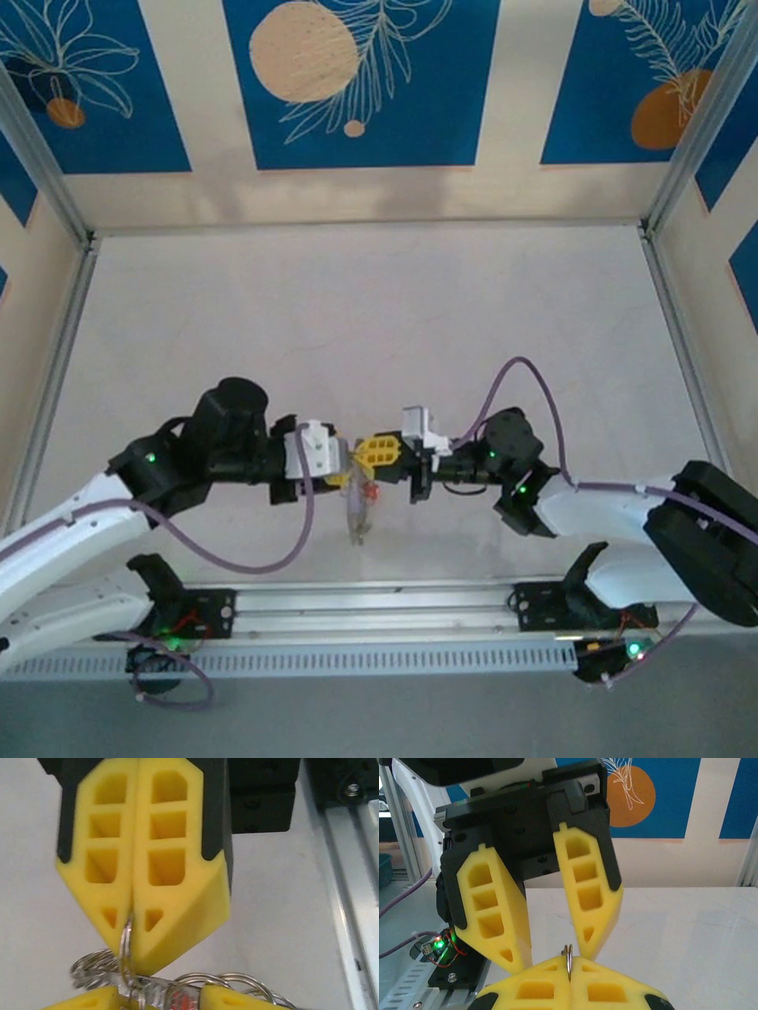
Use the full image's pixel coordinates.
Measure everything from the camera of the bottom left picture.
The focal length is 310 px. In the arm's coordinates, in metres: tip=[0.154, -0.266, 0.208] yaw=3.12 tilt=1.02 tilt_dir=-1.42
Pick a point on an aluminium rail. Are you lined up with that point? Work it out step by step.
Aluminium rail: at (377, 894)
Spot straight below the gripper: (168, 1007)
Error right in the picture ≈ 0.150 m
Error up in the picture ≈ 0.119 m
Picture right, in the arm's axes = (cos(yaw), sin(yaw)) = (cos(3.12), sin(3.12)) = (-1.000, 0.022)
Picture up, in the arm's axes = (-sin(yaw), cos(yaw)) = (-0.022, -1.000)
Move = error right × picture right + error up × picture up = 0.150 × (-1.000, 0.022) + 0.119 × (-0.022, -1.000) = (-0.153, -0.116) m
Goal = tip + move = (0.154, -0.266) + (-0.153, -0.116) = (0.001, -0.382) m
Distance to move = √((-0.153)² + (-0.116)²) = 0.192 m
Lined up (within 0.02 m)? 0.192 ≥ 0.02, so no
